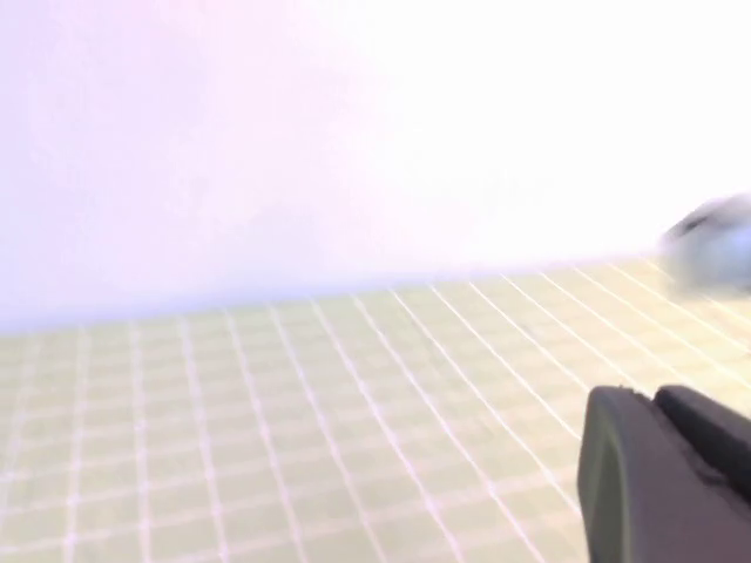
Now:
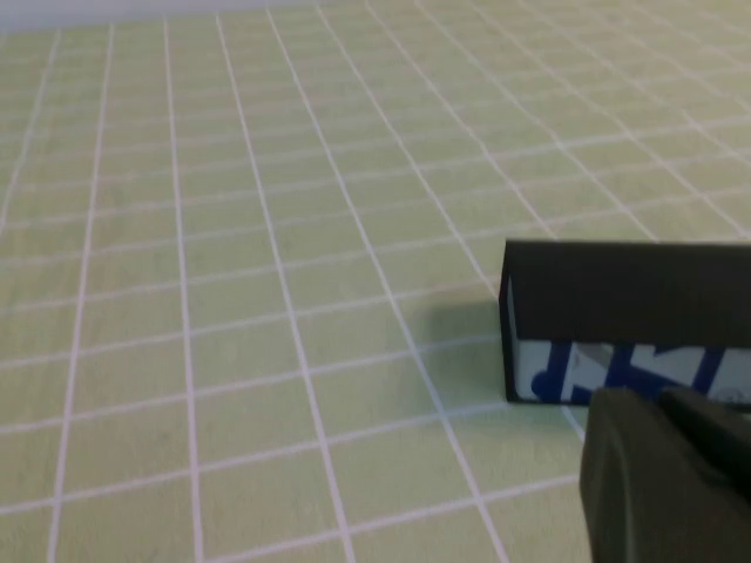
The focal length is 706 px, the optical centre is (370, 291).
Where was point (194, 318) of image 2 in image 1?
out of view
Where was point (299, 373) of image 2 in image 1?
out of view
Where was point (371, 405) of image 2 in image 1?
out of view
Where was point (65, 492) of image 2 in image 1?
out of view
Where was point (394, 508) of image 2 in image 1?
out of view
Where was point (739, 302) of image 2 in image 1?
out of view
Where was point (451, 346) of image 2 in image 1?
out of view
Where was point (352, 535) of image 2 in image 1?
out of view
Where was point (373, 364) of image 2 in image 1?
out of view
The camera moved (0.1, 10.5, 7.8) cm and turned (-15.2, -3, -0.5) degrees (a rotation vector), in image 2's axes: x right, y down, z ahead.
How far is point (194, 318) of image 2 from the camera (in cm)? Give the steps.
In image 1: out of view, so can't triangulate
Depth ~ 35.8 cm
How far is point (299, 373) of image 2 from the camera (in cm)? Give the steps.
In image 1: out of view, so can't triangulate
Depth ~ 32.4 cm
